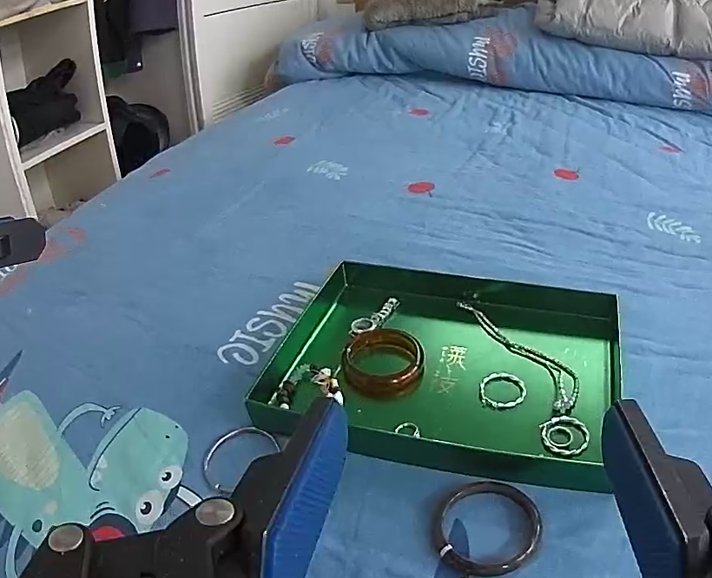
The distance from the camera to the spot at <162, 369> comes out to 0.528 m.
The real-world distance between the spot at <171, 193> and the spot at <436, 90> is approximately 0.772 m.
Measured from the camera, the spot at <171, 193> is 0.915 m away.
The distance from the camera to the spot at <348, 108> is 1.248 m.
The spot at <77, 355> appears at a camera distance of 0.563 m.
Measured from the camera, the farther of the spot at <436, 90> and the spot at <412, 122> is the spot at <436, 90>.
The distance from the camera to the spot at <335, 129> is 1.093 m.
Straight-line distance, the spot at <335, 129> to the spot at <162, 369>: 0.716 m.
